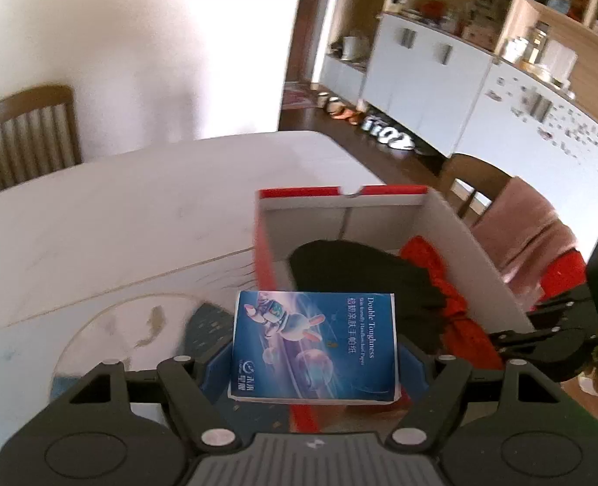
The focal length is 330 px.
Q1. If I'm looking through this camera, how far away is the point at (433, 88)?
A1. Seen from the camera, the point at (433, 88) lies at a depth of 190.7 cm.

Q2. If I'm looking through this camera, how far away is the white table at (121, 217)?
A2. Seen from the camera, the white table at (121, 217) lies at a depth of 41.2 cm.

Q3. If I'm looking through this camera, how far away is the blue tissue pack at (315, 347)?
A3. Seen from the camera, the blue tissue pack at (315, 347) lies at a depth of 12.9 cm.

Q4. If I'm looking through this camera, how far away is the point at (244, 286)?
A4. Seen from the camera, the point at (244, 286) lies at a depth of 36.7 cm.

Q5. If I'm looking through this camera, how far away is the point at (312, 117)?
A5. Seen from the camera, the point at (312, 117) lies at a depth of 255.5 cm.

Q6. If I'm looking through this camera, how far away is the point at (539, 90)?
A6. Seen from the camera, the point at (539, 90) lies at a depth of 127.4 cm.

